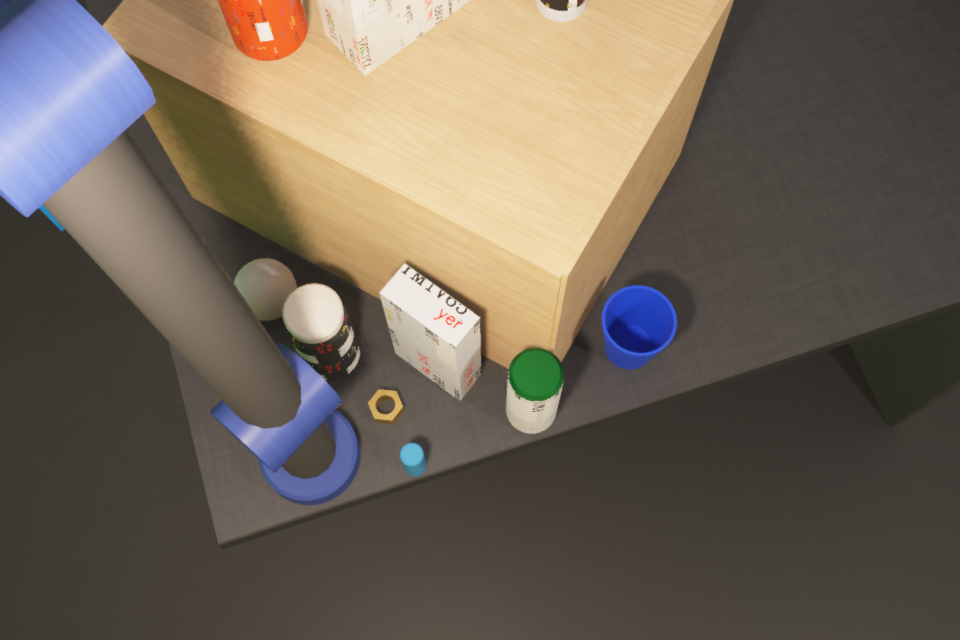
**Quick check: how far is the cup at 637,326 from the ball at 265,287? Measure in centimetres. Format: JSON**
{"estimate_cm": 39.9}

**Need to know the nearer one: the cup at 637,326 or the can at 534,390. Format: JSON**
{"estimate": "can"}

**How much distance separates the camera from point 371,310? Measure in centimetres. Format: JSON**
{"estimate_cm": 116.4}

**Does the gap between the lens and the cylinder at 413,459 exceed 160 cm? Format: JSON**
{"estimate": false}

